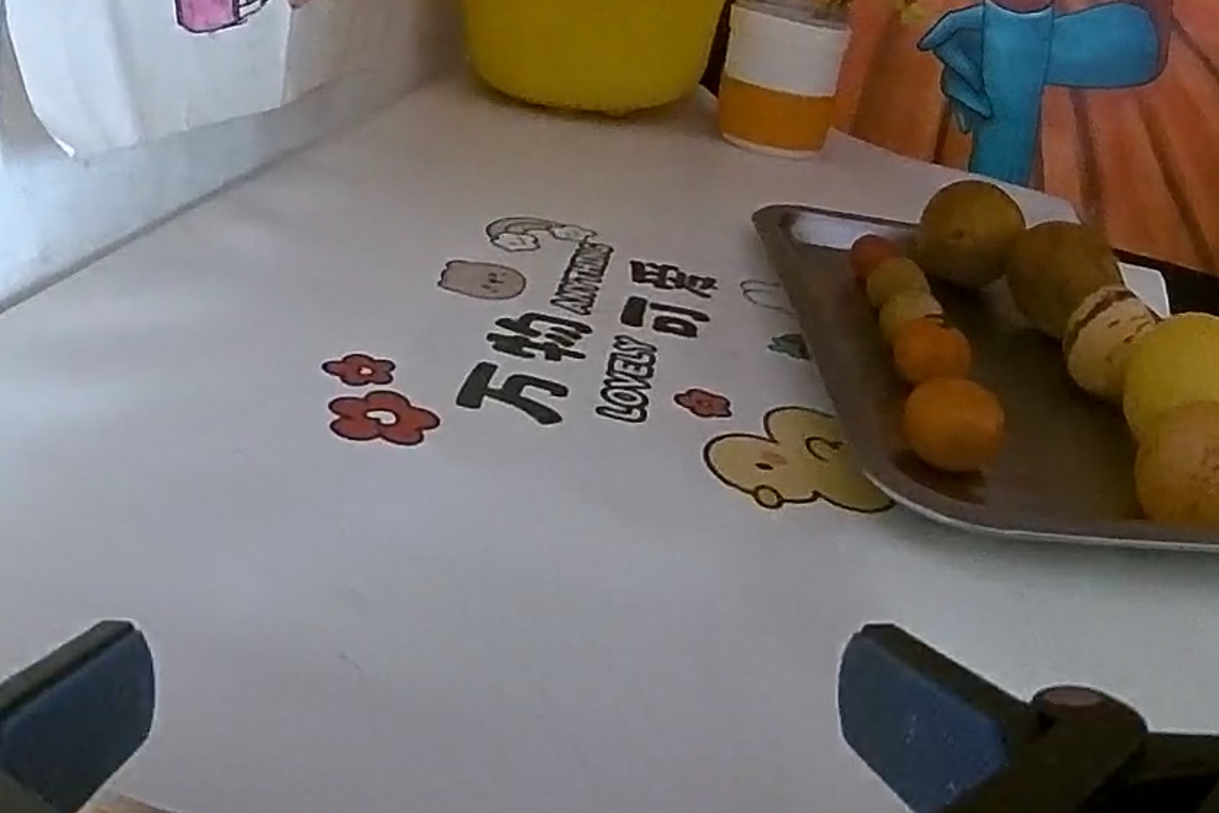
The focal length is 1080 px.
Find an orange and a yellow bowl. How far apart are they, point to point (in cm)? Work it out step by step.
Orange: pixel (951, 421), depth ≈ 31.1 cm
Yellow bowl: pixel (556, 42), depth ≈ 65.9 cm
Gap in the image plane ≈ 24.5 cm
Depth gap = 65.9 - 31.1 = 34.8 cm
Straight-line distance = √(gap in the image plane² + depth gap²) = √(24.5² + 34.8²) = 42.6 cm
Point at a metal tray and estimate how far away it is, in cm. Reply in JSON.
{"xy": [1064, 475], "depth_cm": 32.8}
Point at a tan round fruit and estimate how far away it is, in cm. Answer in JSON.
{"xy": [1200, 475], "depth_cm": 27.5}
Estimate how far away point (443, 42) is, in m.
0.765
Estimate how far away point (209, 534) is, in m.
0.240
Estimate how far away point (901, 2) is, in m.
0.960
